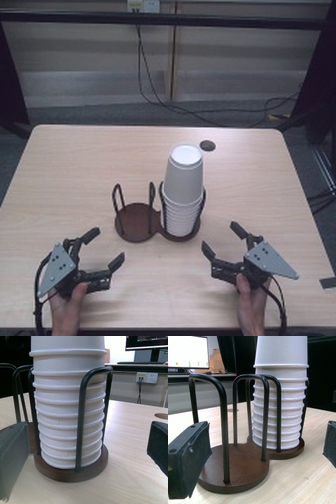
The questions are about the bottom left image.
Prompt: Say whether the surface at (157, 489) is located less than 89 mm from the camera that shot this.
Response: no

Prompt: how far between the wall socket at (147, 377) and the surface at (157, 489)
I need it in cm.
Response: Approximately 137.5 cm.

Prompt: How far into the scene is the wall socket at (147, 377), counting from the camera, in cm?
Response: Roughly 138.2 cm from the viewpoint.

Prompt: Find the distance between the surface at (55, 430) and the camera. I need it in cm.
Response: Estimated at 16.9 cm.

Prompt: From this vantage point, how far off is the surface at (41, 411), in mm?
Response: Depth: 168 mm.

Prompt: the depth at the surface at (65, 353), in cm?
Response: That's 13.7 cm.

